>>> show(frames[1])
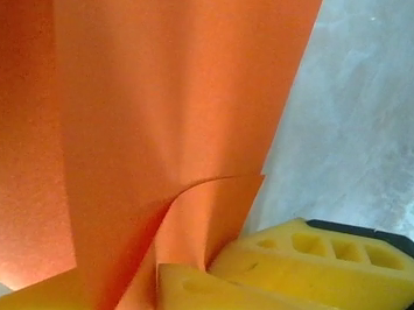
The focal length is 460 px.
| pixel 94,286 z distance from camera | 7.8 cm |
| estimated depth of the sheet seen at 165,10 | 8.6 cm |
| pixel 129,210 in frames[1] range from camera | 9.8 cm |
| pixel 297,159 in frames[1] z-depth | 17.2 cm |
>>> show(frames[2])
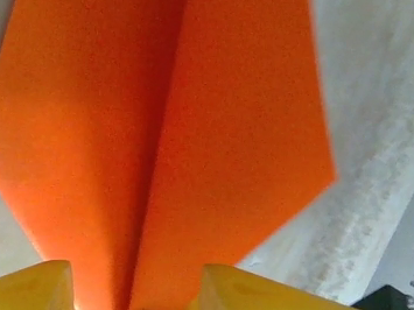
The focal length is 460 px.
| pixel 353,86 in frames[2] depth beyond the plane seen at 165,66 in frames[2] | 15.3 cm |
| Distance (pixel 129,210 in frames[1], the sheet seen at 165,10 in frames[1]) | 4.2 cm |
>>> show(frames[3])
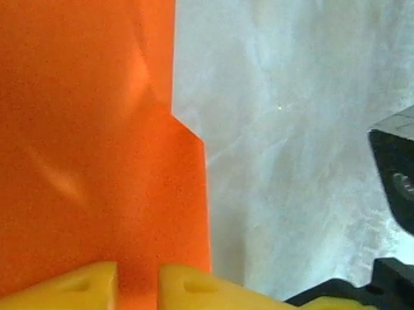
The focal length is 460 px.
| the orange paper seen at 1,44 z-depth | 6.1 cm |
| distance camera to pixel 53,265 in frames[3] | 7.9 cm |
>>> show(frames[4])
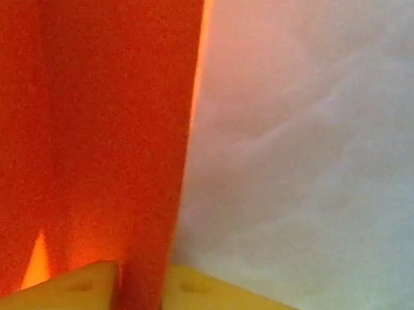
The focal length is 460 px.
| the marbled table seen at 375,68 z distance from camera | 7.0 cm |
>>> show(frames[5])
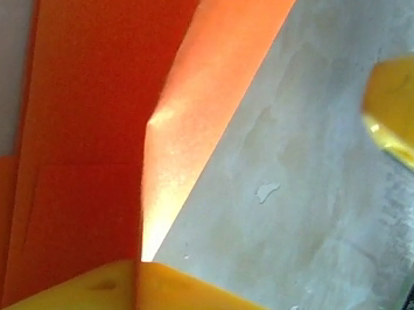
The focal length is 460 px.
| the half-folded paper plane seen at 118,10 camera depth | 8.2 cm |
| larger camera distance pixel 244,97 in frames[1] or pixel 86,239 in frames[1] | Pixel 244,97 in frames[1] |
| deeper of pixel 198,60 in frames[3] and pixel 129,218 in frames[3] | Pixel 198,60 in frames[3] |
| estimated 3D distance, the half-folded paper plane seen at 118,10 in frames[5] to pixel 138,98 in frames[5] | 1.8 cm |
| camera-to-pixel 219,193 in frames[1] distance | 13.4 cm |
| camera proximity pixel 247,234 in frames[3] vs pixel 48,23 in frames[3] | Pixel 48,23 in frames[3] |
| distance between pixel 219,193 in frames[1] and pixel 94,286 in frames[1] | 6.1 cm |
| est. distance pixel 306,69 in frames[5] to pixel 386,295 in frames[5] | 24.1 cm |
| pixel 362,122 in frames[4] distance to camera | 7.3 cm |
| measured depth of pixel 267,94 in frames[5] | 15.6 cm |
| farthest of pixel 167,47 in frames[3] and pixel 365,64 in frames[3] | Pixel 365,64 in frames[3] |
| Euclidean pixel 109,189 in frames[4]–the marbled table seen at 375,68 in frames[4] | 5.0 cm |
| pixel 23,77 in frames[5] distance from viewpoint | 7.9 cm |
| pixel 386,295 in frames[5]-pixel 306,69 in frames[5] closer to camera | Pixel 306,69 in frames[5] |
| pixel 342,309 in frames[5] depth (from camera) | 27.3 cm |
